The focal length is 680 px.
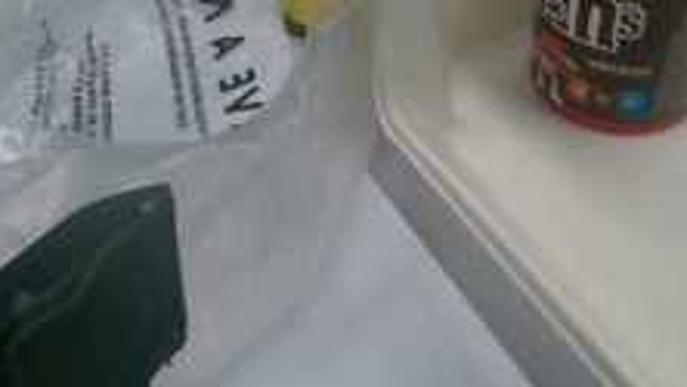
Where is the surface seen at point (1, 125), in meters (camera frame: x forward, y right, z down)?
(0.257, -0.121, -0.025)

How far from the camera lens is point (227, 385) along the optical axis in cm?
18.5

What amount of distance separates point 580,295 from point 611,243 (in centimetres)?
2.1

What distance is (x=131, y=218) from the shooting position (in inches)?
2.96

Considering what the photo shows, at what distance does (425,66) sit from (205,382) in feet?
0.359

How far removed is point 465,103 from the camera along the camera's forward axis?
239 mm

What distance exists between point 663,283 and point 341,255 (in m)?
0.095

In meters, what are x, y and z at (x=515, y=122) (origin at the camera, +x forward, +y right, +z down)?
(0.230, 0.061, -0.025)

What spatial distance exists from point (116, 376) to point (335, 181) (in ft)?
0.389

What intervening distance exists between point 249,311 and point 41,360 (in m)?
0.115

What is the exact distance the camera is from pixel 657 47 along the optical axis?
19.0 centimetres

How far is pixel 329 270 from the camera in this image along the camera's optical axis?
203 millimetres

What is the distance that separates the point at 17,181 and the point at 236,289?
0.076 m

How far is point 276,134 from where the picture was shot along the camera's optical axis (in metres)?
0.171

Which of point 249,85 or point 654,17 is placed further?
point 249,85

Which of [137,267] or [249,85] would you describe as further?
[249,85]

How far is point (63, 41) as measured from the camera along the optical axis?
0.282 meters

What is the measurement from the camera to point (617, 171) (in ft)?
0.694

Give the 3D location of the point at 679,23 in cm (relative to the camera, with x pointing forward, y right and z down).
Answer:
(18.2, 9.7, -4.9)

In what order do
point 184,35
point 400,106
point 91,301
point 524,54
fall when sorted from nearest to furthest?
point 91,301, point 400,106, point 524,54, point 184,35

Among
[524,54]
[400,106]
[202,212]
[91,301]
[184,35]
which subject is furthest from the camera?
[184,35]

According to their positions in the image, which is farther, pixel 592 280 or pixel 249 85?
pixel 249 85

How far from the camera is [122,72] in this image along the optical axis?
0.892 feet
